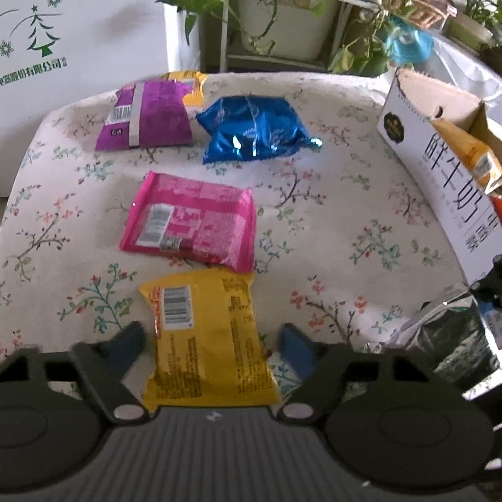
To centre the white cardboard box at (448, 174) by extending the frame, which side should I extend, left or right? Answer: right
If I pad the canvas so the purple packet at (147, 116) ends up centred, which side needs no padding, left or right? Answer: right
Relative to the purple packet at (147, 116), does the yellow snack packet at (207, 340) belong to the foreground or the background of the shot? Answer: the foreground
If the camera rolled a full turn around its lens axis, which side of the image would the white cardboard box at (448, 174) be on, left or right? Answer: right
